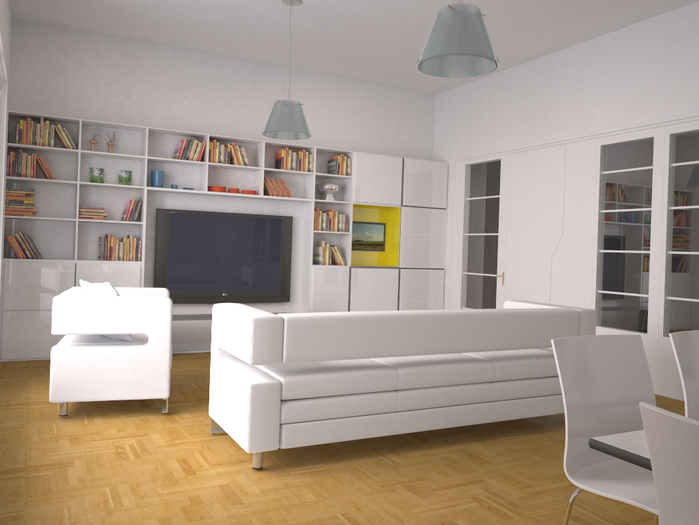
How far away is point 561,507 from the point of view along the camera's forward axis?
9.94ft

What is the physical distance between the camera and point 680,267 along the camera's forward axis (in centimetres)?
549

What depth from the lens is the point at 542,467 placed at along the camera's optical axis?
11.8ft

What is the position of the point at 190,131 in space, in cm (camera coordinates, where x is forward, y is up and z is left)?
(720, 155, 188)

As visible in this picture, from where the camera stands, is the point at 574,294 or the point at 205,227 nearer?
the point at 574,294

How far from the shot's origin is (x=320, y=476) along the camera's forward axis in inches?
131

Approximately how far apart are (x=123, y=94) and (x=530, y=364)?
529 cm

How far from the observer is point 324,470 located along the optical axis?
11.2ft

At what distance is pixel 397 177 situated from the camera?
319 inches

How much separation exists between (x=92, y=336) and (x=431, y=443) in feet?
8.62

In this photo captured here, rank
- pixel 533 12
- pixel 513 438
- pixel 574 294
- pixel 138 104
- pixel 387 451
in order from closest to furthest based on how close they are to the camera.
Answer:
pixel 387 451 → pixel 513 438 → pixel 533 12 → pixel 574 294 → pixel 138 104

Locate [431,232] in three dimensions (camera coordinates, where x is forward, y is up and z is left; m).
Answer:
(8.38, 0.41, -1.12)

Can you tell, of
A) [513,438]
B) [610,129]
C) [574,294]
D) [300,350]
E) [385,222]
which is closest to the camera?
[300,350]

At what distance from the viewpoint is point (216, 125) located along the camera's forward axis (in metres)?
7.35

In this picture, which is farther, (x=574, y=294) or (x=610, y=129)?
(x=574, y=294)

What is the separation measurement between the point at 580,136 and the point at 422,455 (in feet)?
13.6

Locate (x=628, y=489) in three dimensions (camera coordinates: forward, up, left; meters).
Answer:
(2.04, -0.75, -0.92)

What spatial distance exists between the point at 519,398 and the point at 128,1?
4.95 m

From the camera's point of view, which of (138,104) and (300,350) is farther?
(138,104)

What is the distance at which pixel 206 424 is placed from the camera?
4.20 meters

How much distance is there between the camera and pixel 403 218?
26.8 feet

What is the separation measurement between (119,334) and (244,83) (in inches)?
161

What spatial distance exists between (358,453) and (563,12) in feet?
14.6
